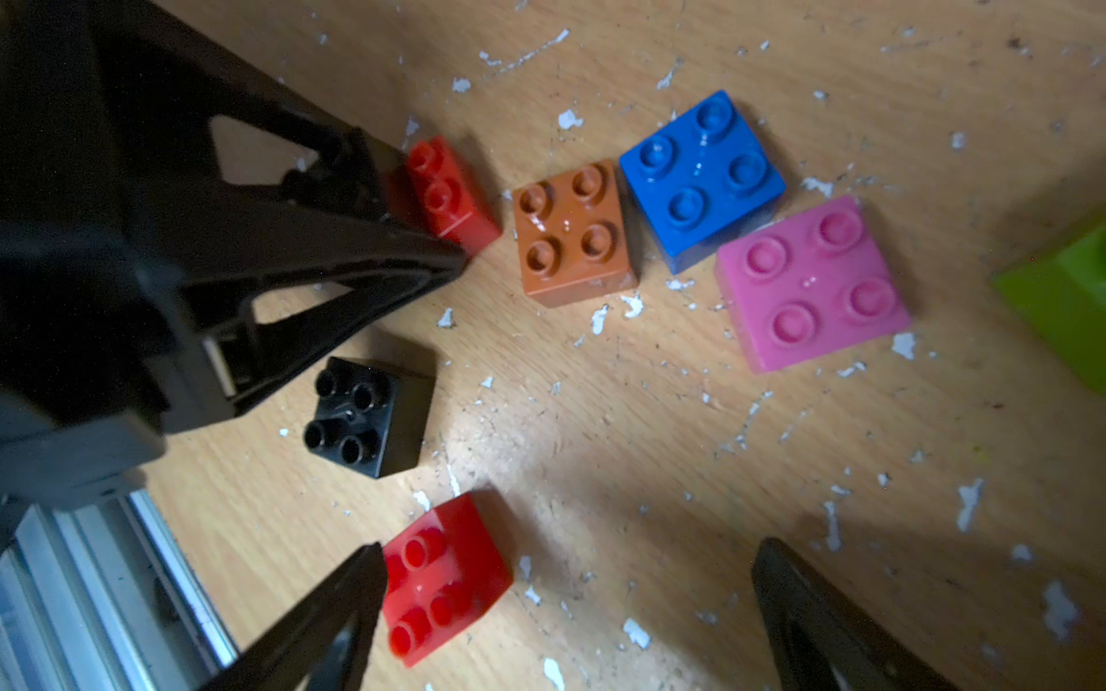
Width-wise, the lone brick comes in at 4 cm.
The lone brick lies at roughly 13 cm from the camera.
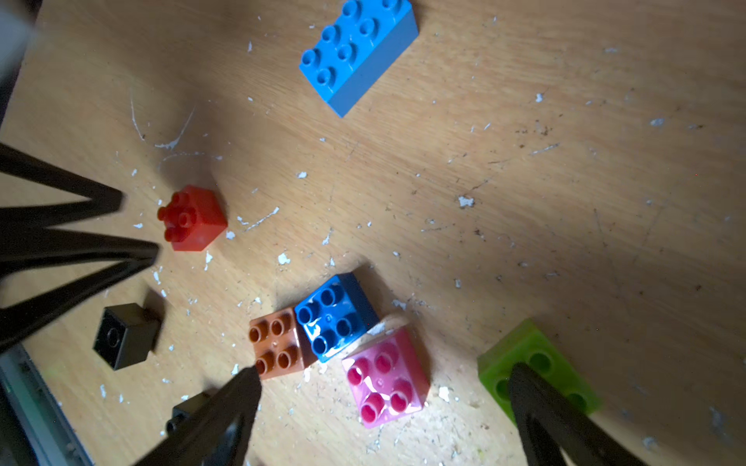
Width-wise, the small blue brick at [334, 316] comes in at 4 cm.
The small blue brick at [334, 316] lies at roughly 13 cm from the camera.
